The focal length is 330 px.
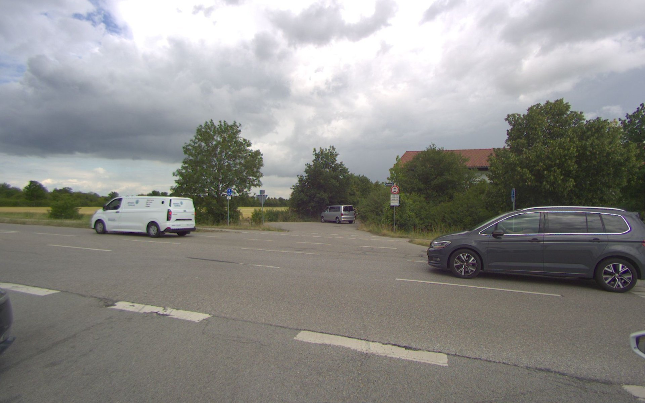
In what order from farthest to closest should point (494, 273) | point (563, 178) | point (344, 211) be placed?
1. point (344, 211)
2. point (563, 178)
3. point (494, 273)

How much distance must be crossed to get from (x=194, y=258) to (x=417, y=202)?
20.8 meters

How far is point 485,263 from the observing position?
7.41 metres

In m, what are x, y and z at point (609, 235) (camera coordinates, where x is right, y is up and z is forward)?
(5.73, -0.61, 6.66)

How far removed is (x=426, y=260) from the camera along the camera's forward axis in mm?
9848

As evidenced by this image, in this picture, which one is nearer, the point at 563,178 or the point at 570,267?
the point at 570,267

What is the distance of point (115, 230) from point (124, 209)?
47.4 inches

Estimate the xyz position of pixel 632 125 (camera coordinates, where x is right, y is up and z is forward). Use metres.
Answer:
(21.90, 5.35, 23.53)

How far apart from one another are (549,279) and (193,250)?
9.63 m

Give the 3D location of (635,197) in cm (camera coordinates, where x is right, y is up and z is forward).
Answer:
(2222, 45, 2364)

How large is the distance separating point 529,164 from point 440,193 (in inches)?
359

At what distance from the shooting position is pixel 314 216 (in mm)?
41770

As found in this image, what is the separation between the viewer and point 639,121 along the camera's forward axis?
23.6m

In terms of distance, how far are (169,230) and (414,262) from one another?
11.1m

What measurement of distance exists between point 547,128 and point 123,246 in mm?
23595

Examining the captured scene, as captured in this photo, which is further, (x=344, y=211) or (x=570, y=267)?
(x=344, y=211)

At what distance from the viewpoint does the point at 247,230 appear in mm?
20129

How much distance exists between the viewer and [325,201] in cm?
4334

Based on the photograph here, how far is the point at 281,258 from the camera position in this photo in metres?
9.42

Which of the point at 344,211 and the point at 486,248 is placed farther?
the point at 344,211

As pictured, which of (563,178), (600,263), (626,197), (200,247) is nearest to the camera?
(600,263)

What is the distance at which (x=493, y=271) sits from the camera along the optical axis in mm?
8328

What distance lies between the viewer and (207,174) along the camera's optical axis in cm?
2497
